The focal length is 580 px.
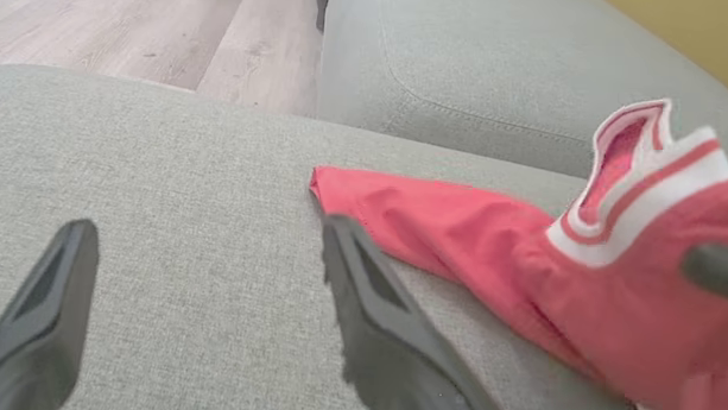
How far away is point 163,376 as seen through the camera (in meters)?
0.217

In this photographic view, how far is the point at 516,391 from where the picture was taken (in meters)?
0.271

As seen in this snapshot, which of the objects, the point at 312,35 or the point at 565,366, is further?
the point at 312,35

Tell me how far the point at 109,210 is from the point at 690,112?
724 millimetres

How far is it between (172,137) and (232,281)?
0.143 meters

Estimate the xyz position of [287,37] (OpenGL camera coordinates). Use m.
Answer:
(-0.226, 0.509, -1.748)

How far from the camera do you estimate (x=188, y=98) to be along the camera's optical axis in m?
0.450

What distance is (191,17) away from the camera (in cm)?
166.2

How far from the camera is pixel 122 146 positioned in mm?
340

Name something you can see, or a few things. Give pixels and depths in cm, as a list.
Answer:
- garment [621,302]: 23.0 cm

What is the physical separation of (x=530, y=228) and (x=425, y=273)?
2.12 inches

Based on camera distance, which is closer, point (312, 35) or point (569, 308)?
point (569, 308)

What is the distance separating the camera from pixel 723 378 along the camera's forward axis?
0.244 meters

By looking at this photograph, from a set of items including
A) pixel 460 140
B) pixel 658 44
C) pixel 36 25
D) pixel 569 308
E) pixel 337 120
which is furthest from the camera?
pixel 36 25

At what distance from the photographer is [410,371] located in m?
0.076

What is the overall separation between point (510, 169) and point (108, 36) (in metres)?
1.244

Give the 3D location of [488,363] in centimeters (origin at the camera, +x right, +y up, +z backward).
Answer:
(5.2, -6.9, -27.9)

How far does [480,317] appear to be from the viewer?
0.301 metres
